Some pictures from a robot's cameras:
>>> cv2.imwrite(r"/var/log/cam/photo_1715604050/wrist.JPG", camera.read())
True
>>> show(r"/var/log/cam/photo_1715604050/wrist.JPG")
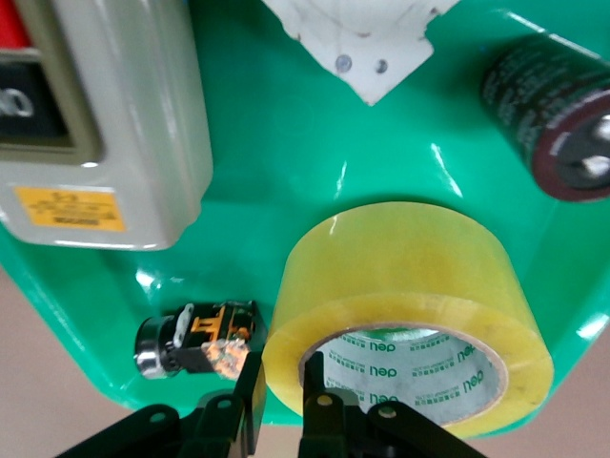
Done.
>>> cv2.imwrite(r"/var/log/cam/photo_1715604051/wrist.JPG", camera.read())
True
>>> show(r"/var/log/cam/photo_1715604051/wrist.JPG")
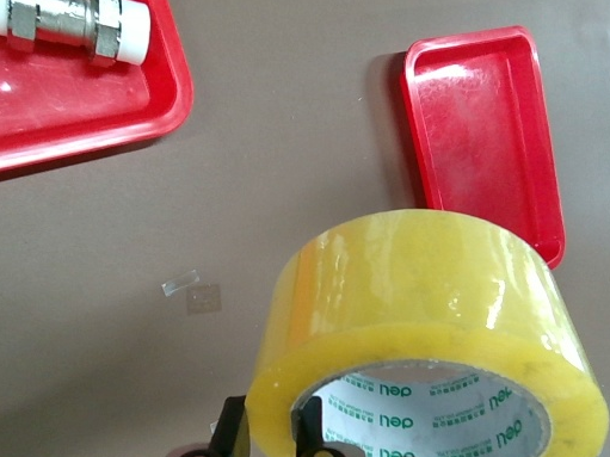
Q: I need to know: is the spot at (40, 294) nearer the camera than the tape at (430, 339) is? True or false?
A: false
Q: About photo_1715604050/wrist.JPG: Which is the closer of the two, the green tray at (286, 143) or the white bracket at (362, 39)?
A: the white bracket
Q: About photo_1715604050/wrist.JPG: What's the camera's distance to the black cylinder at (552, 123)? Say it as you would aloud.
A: three inches
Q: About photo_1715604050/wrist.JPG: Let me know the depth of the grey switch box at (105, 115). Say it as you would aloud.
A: four inches
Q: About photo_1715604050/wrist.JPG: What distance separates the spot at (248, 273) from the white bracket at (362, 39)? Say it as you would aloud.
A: five inches
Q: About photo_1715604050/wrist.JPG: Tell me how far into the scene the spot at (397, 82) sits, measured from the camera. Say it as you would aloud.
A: four inches
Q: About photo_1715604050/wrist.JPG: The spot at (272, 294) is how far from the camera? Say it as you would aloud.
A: eight inches
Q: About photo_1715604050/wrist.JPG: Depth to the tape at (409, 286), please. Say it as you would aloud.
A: five inches
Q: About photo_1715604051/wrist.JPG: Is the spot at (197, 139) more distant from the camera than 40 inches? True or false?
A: false
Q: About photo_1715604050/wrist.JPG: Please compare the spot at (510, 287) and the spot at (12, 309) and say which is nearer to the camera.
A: the spot at (510, 287)
